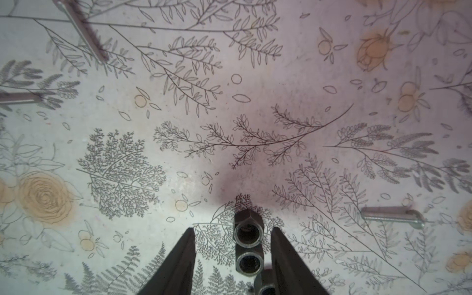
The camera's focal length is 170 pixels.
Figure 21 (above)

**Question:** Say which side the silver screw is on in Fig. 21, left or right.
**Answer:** right

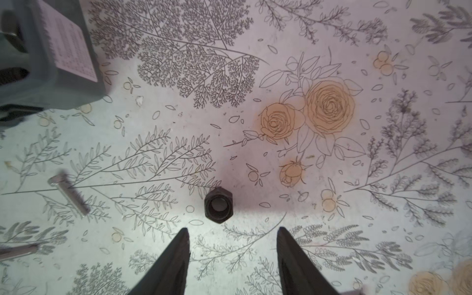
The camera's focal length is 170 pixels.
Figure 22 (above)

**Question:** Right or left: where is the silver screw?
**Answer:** left

